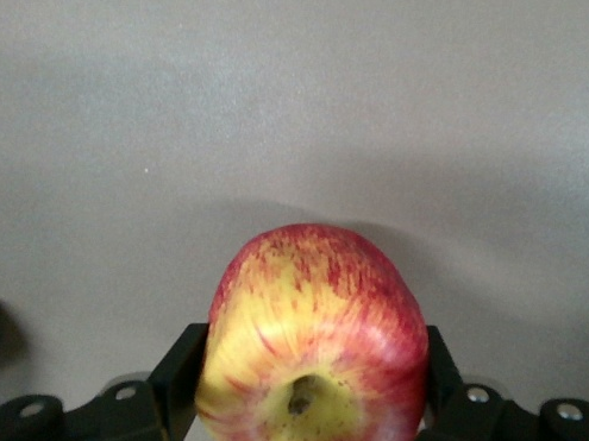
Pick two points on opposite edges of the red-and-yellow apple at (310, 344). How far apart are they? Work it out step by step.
Physical size ≈ 6.0 cm
Edges: (206, 344), (427, 344)
Size in the image = 427 − 206 = 221 px
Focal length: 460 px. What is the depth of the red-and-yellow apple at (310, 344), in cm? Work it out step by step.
Depth = focal length × physical size ÷ size in the image = 460 × 6.0 ÷ 221 = 12.5 cm
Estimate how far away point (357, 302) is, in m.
0.118
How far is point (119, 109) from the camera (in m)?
0.193
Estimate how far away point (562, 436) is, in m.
0.098
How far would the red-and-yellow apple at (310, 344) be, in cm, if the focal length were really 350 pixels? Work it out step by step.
Depth = focal length × physical size ÷ size in the image = 350 × 6.0 ÷ 221 = 9.5 cm
